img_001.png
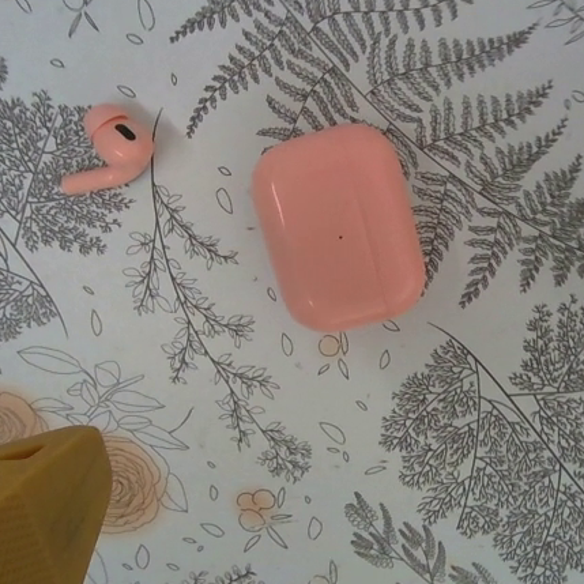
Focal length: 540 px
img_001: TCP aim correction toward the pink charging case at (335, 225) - Left by 0.5 cm, then up by 1.2 cm.
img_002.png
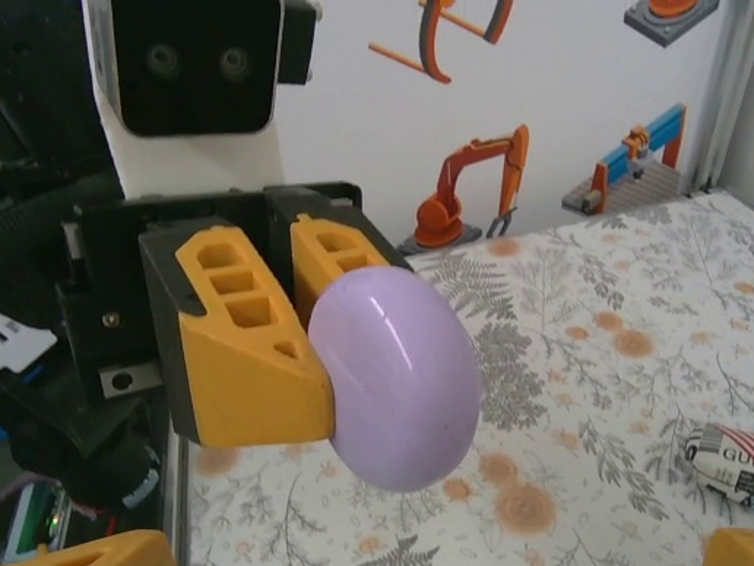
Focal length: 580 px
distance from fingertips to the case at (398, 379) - 3.4 cm.
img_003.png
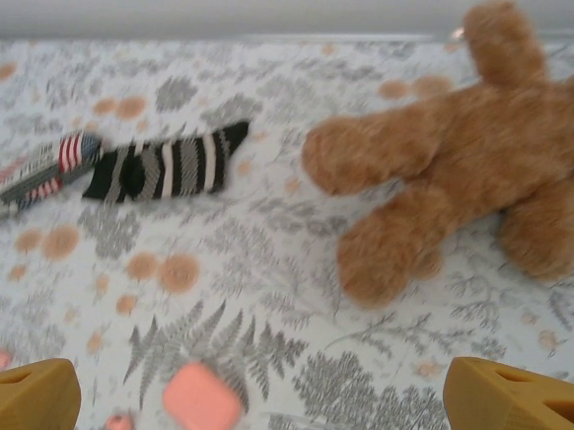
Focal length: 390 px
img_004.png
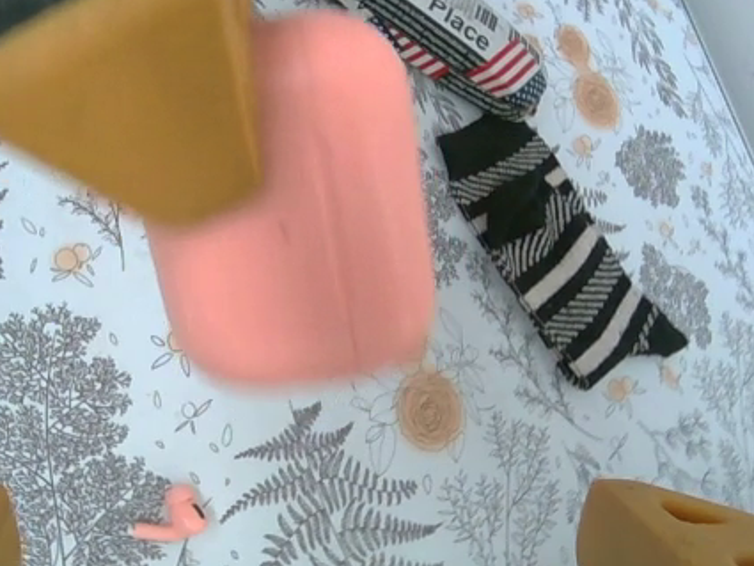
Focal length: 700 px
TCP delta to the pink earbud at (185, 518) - Left by 4.6 cm, then down by 15.2 cm, then forward by 14.4 cm.
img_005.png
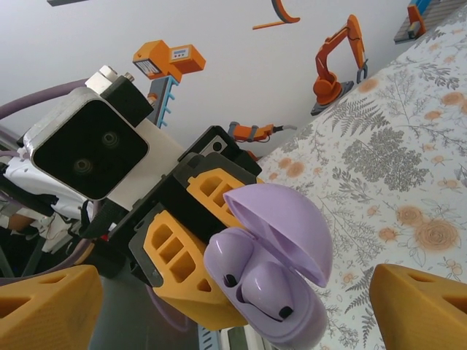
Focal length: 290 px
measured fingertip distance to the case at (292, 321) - 2.2 cm.
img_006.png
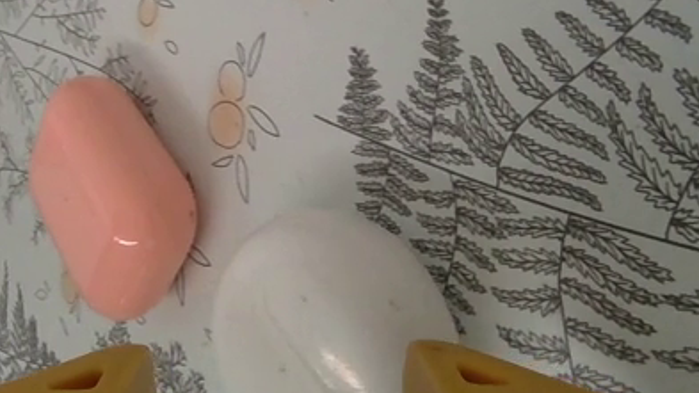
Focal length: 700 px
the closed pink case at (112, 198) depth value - 15.9 cm.
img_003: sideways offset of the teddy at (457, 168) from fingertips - Right by 14.9 cm.
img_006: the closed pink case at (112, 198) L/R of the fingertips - Left.
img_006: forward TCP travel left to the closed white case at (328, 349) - 1.5 cm.
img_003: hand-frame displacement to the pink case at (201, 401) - Left by 4.4 cm, then down by 16.9 cm, then forward by 13.8 cm.
